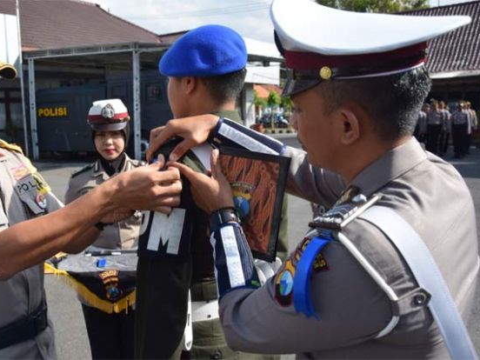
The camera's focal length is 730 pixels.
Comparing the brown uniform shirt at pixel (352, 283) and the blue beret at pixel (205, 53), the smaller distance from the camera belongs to the brown uniform shirt.
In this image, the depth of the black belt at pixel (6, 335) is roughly 1.97 m.
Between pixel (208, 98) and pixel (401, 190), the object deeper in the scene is pixel (208, 98).
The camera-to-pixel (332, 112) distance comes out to 1.52 m.
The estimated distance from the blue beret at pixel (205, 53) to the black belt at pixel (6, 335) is 0.92 m.
